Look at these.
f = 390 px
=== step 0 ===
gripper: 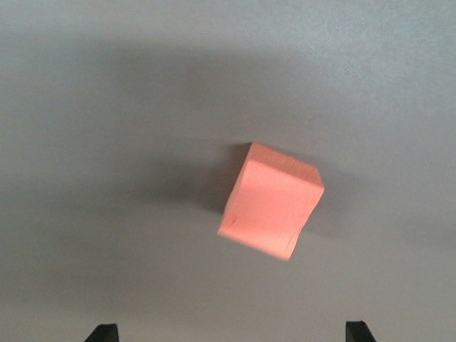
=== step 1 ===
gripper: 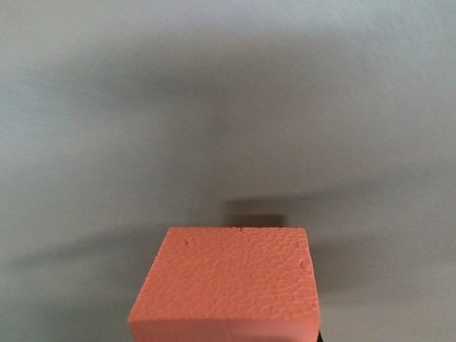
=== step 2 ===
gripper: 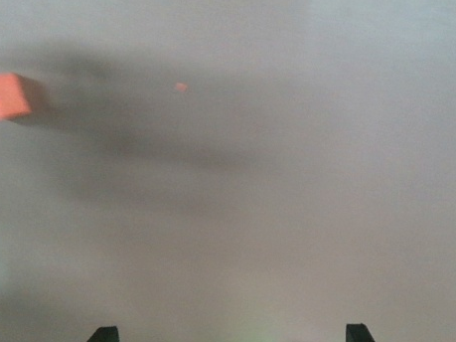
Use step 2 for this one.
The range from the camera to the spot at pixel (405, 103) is 54.3 cm.
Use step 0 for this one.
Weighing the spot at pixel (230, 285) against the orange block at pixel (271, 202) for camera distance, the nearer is the orange block at pixel (271, 202).
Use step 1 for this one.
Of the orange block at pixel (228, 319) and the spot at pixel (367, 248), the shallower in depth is the orange block at pixel (228, 319).
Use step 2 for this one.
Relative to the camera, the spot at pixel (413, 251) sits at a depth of 61.5 cm.
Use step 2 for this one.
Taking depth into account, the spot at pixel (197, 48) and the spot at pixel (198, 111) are 9.5 cm apart.
